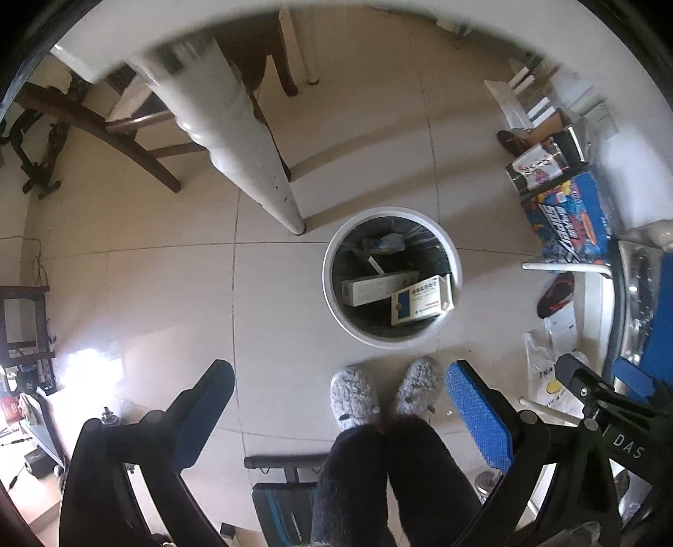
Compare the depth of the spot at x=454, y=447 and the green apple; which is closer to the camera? Not in view
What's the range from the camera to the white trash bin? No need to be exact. ~0.43 metres
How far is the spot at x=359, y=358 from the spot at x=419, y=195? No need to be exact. ~0.51 metres
